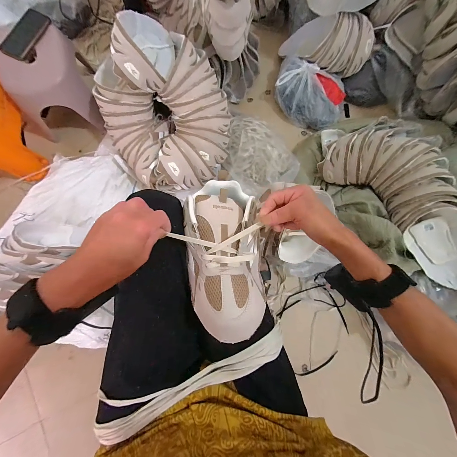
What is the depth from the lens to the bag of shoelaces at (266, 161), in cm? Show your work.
Edges: (231, 119), (293, 181)
Real size across the view ≈ 31.2 cm
Apparent size = √((293 - 231)² + (181 - 119)²) = 88 px
Focal length ≈ 200 px
Distance = focal length · real size / apparent size = 200 · 31.2 / 88 = 70.9 cm
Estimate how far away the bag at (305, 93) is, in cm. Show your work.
Edges: (304, 60), (304, 129)
Real size across the view ≈ 25.7 cm
Apparent size = 129 - 60 = 69 px
Distance = focal length · real size / apparent size = 200 · 25.7 / 69 = 74.5 cm
